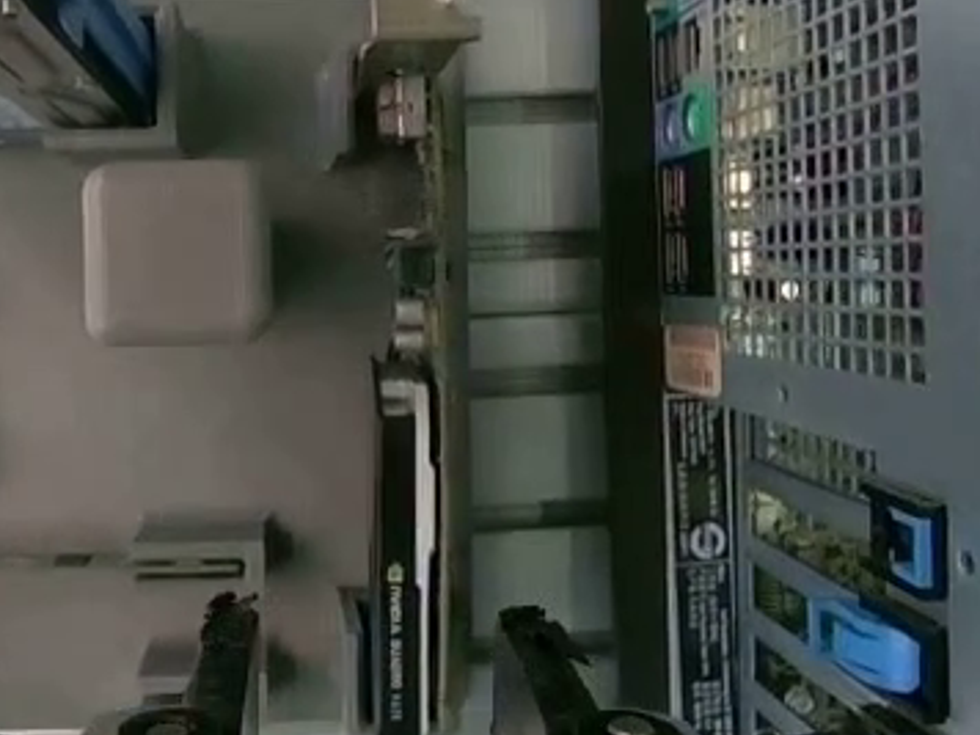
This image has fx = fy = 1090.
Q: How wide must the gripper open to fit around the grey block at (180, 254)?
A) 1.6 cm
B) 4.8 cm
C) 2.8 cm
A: C
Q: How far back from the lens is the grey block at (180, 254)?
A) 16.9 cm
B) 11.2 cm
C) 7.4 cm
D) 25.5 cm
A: A
